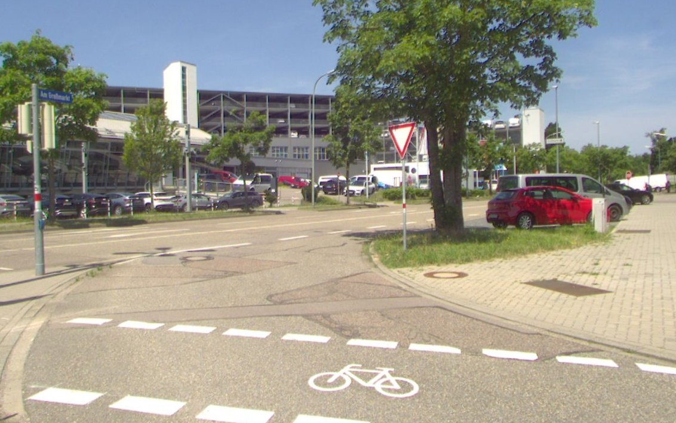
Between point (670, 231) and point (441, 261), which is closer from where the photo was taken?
point (441, 261)

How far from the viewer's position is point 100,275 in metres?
10.6

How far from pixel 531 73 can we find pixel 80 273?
12465 mm

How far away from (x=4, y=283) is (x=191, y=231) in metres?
12.8

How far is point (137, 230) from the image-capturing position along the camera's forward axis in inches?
889

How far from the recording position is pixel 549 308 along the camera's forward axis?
26.6ft

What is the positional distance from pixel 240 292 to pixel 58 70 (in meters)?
19.7

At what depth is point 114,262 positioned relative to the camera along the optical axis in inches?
503

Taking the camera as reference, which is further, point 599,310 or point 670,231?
point 670,231

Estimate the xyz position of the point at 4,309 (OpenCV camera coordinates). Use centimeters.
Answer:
(-452, 128, 758)

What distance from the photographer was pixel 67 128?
85.7 feet

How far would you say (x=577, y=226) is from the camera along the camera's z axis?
1881 cm

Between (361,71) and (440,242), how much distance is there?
15.0 ft

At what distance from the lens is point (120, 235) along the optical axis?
20.2m

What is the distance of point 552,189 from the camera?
2036 cm

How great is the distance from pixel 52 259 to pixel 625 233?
15.9 metres

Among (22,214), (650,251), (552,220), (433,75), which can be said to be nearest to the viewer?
(650,251)

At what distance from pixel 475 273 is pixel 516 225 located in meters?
9.53

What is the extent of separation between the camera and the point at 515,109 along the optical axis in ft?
52.4

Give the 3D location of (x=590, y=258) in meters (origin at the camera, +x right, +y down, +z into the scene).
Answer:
(5.05, 0.91, 12.40)

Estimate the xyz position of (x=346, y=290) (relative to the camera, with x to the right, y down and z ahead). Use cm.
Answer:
(11, 121, 951)

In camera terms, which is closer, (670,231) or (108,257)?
(108,257)

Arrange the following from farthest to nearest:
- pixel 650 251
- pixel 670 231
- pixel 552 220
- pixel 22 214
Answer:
pixel 22 214, pixel 552 220, pixel 670 231, pixel 650 251
